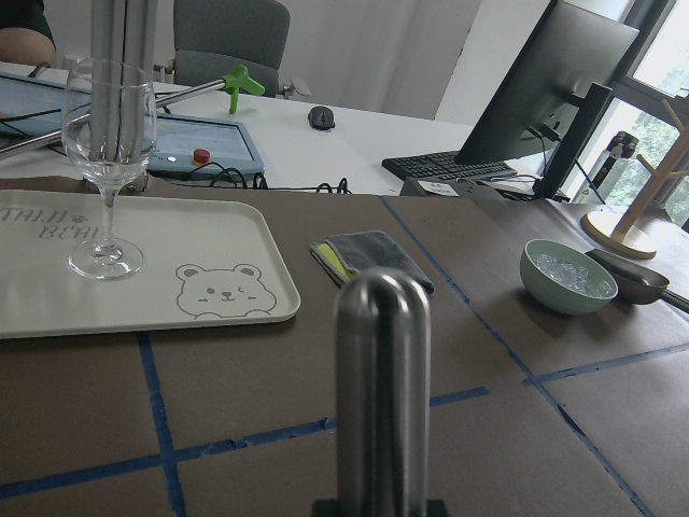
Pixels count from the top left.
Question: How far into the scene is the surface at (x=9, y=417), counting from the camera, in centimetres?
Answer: 35.5 cm

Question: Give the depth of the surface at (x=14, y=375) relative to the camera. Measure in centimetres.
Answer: 38.2 cm

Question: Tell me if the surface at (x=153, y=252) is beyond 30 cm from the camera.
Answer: Yep

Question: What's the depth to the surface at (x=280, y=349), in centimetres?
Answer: 48.4 cm

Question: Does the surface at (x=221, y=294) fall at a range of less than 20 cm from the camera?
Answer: Nope

